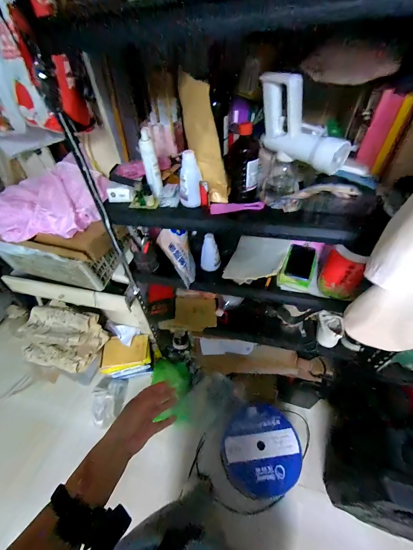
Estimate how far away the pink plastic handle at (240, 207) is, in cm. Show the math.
Edge pixels: (209, 209), (264, 207)
Physical size ~ 15.0 cm
Size in pixels = sqrt((264 - 209)**2 + (209 - 207)**2) = 55 px
Focal length ~ 240 px
Depth = focal length * physical size / size in pixels = 240 * 15.0 / 55 = 65.5 cm
